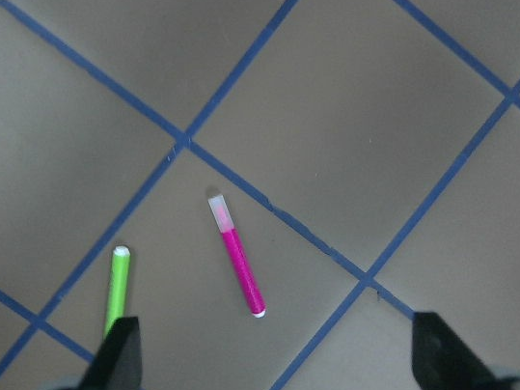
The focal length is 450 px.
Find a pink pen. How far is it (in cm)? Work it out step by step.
Location: (252, 293)
Endpoints: (214, 196), (261, 317)
Size in the image = √((261 − 214)² + (317 − 196)²) = 130 px
Real size ≈ 13.6 cm
Distance = focal length × real size / size in the image = 450 × 13.6 / 130 = 47.1 cm
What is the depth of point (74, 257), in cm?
44.9
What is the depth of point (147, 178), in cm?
44.4
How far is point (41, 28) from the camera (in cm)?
42.3
